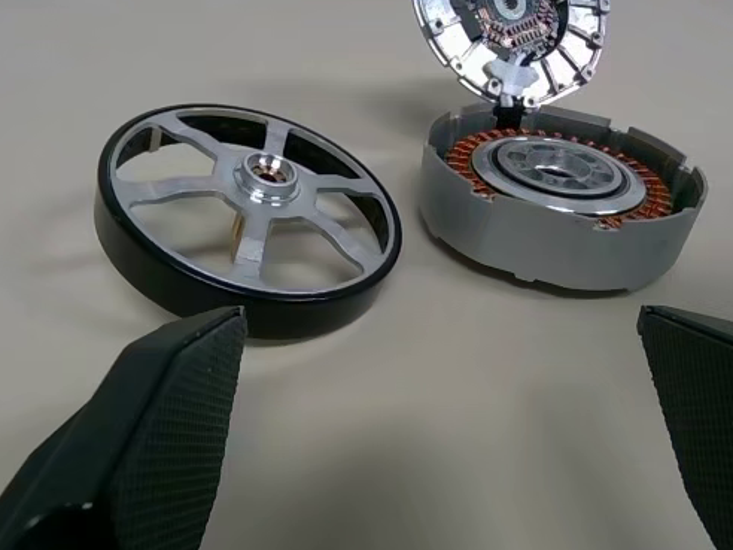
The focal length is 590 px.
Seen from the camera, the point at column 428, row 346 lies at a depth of 16.1 cm.
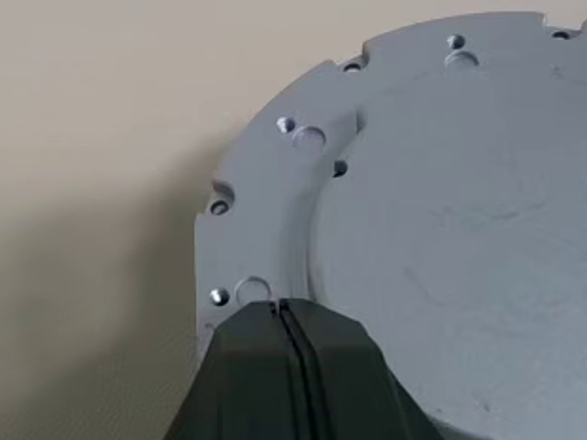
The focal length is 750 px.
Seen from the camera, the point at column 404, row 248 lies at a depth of 10.3 cm.
